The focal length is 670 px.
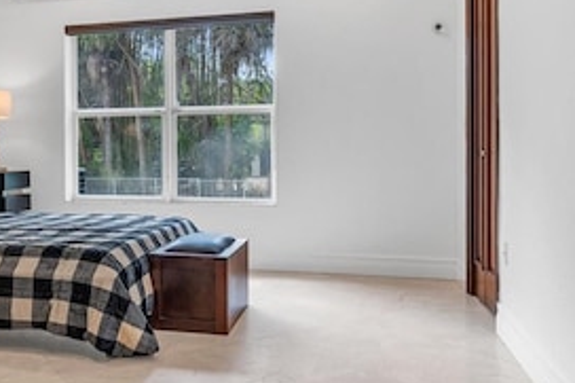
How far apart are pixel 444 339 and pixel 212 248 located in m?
1.22

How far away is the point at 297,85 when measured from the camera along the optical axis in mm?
5110

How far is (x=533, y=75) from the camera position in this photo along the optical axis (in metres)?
3.07

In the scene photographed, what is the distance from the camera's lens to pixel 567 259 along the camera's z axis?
2.66 m

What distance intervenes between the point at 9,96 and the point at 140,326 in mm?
3095

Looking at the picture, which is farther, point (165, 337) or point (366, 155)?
point (366, 155)

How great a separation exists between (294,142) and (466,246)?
4.55 ft

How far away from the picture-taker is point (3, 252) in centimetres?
311

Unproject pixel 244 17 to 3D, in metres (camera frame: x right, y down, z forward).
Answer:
(-0.35, -1.34, 5.12)

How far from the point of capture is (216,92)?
5.31 m

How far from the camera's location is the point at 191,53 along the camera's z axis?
209 inches

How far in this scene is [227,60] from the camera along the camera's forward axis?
17.3ft

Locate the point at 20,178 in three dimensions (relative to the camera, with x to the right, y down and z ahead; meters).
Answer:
(-2.19, -0.10, 5.22)

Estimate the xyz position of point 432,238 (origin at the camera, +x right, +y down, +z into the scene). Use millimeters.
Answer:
(989, 319, 5029)

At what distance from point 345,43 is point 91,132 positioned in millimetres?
2213

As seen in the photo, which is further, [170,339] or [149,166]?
[149,166]

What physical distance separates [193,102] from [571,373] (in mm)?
3530

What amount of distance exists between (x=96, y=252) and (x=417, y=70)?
9.43ft

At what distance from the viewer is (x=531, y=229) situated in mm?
3138

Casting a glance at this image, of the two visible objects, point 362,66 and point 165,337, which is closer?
point 165,337

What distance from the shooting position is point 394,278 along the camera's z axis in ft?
16.5
